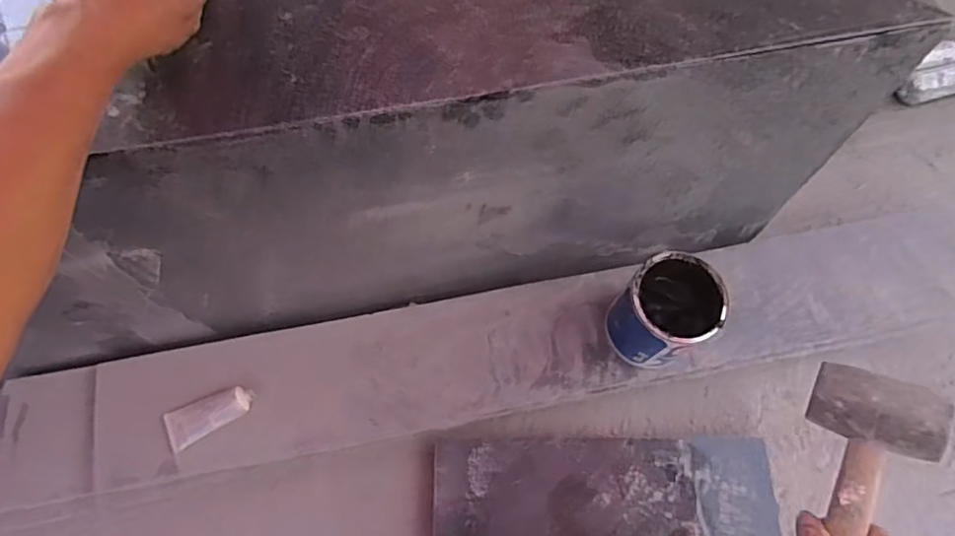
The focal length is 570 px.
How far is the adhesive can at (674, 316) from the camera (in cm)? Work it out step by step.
Opposite edges: (607, 338), (720, 276)
Physical span ≈ 14.7 cm
Span in pixels = √((720 − 607)² + (338 − 276)²) = 129 px
Depth = focal length × physical span / span in pixels = 570 × 14.7 / 129 = 65.0 cm
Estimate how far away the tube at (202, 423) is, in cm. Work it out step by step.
Opposite edges: (167, 434), (253, 397)
Physical span ≈ 10.6 cm
Span in pixels = √((253 − 167)² + (434 − 397)²) = 94 px
Depth = focal length × physical span / span in pixels = 570 × 10.6 / 94 = 64.3 cm
